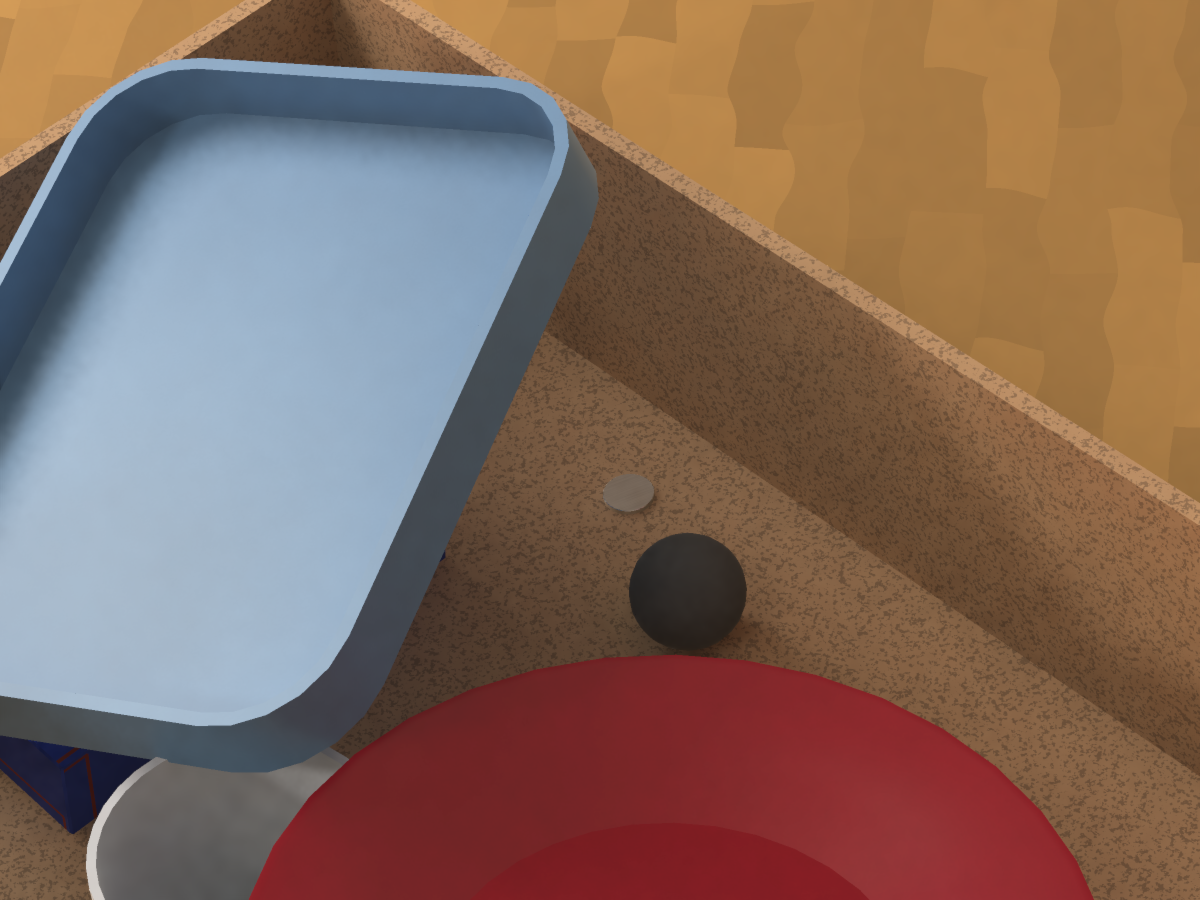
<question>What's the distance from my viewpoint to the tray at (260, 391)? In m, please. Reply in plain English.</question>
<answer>Somewhere near 1.43 m.</answer>
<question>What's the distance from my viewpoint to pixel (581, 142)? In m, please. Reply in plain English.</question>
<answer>Somewhere near 1.52 m.</answer>
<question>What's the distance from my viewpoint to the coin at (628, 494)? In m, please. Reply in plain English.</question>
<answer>Somewhere near 1.55 m.</answer>
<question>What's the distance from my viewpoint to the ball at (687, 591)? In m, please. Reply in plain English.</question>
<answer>Somewhere near 1.47 m.</answer>
